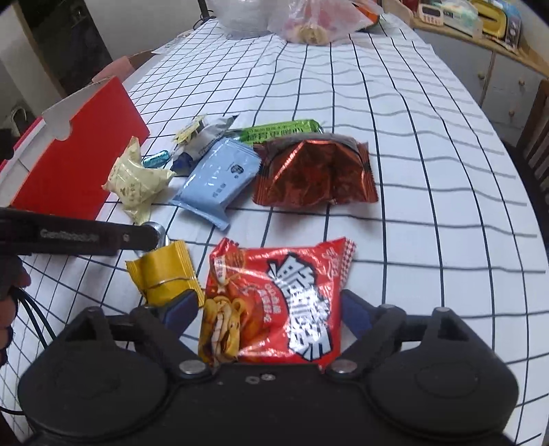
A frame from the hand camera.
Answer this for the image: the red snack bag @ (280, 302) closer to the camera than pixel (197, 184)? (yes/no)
yes

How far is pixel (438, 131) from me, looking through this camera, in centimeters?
22.8cm

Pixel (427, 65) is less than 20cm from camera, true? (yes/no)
no

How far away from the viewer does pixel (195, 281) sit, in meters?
0.182m

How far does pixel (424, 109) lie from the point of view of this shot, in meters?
0.252m

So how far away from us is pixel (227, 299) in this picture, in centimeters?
13.4cm

